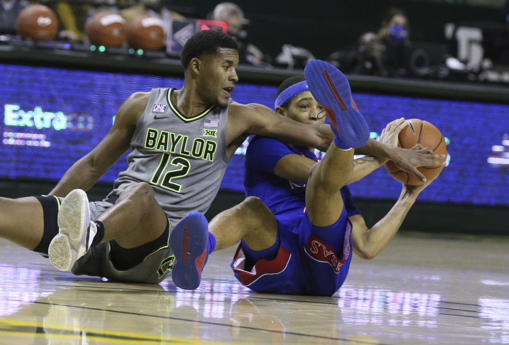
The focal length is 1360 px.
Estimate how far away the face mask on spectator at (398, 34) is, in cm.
1751.6
